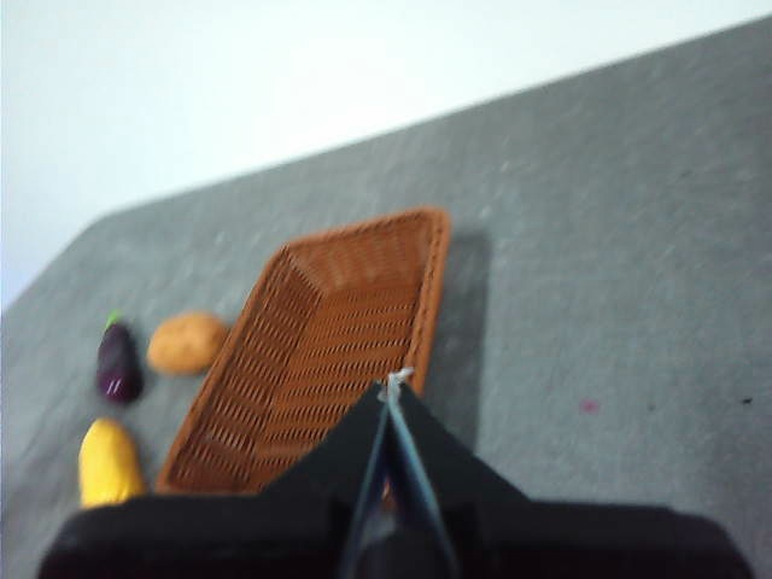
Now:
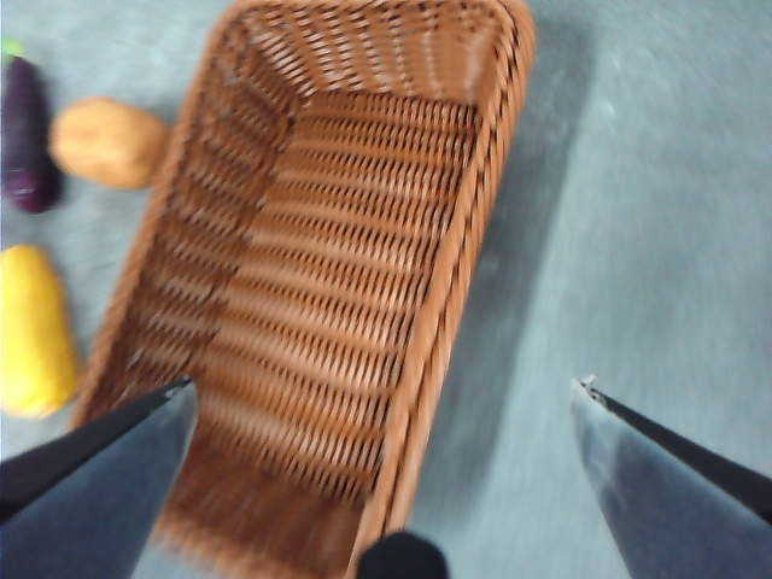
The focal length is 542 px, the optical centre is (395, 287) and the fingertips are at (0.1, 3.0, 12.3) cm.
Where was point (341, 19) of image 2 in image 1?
[344, 242]
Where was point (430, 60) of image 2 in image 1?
[396, 254]
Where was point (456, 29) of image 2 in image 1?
[408, 232]
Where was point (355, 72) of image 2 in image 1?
[353, 270]
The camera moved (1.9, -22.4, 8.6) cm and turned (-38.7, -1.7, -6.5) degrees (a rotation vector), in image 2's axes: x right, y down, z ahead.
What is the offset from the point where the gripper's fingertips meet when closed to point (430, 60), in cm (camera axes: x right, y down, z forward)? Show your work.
Match in image 1: (396, 254)
Lens distortion: small
With the camera's turn undone = (396, 254) rotated by (38.7, 1.7, 6.5) degrees = (447, -202)
Disparity in y = -202 - 60 = -262 px
Pixels from centre = -202 - 287 = -489 px
Depth = (focal length × move down - pixels from centre × move ahead) / disparity = (542 × (-22.4) - (-489) × 8.6) / (-262) = (-12140.8 - (-4205.4)) / (-262) = -7935.4 / (-262) = 30.3 cm
Right of the camera = (x - centre x) × depth / focal length = (430 - 395) × 30.3 / 542 = 2.0 cm
Down from the camera = (y - centre y) × depth / focal length = (60 - 287) × 30.3 / 542 = -12.7 cm
Offset = (right, down, depth) - fingertips = (2.0, -12.7, 30.3) - (0.1, 3.0, 12.3) = (1.9, -15.7, 18.0) cm
Is that point where the fingertips would close? no
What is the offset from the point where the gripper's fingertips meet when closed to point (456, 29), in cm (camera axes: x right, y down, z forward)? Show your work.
Match in image 1: (408, 232)
Lens distortion: small
With the camera's turn undone = (408, 232) rotated by (38.7, 1.7, 6.5) degrees = (469, -241)
Disparity in y = -241 - 29 = -270 px
Pixels from centre = -241 - 287 = -528 px
Depth = (focal length × move down - pixels from centre × move ahead) / disparity = (542 × (-22.4) - (-528) × 8.6) / (-270) = (-12140.8 - (-4540.8)) / (-270) = -7600 / (-270) = 28.1 cm
Right of the camera = (x - centre x) × depth / focal length = (456 - 395) × 28.1 / 542 = 3.2 cm
Down from the camera = (y - centre y) × depth / focal length = (29 - 287) × 28.1 / 542 = -13.4 cm
Offset = (right, down, depth) - fingertips = (3.2, -13.4, 28.1) - (0.1, 3.0, 12.3) = (3.1, -16.4, 15.8) cm
Is that point where the fingertips would close? no
